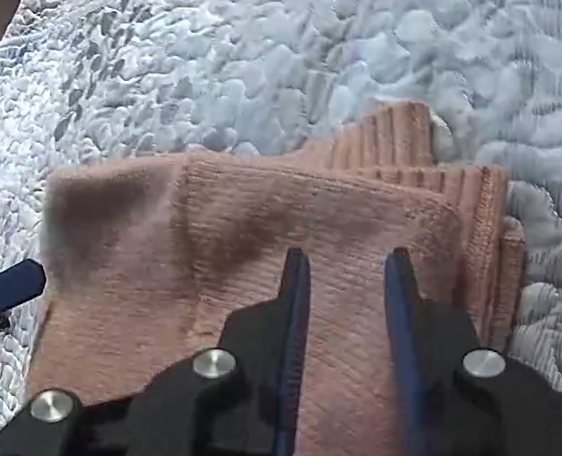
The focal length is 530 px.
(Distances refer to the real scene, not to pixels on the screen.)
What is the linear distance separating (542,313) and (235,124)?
21.5 cm

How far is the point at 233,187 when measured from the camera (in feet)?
0.63

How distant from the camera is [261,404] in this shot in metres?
0.08

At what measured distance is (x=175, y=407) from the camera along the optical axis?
76mm

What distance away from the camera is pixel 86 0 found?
60.3 cm

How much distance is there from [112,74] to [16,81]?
0.33 m

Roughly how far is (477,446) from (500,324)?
0.10 m

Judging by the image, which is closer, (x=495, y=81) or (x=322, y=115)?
(x=495, y=81)

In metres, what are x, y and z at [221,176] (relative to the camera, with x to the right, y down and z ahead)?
(-0.022, -0.019, 0.195)

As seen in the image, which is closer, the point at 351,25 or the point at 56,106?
the point at 351,25

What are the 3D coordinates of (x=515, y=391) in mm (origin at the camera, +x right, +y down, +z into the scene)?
(35, 27, 73)

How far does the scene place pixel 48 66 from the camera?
0.62 m

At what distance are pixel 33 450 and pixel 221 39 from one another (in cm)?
33.6

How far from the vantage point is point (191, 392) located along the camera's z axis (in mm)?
79

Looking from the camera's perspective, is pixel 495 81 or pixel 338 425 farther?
pixel 495 81

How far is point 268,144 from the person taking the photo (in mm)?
289

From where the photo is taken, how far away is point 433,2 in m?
0.23
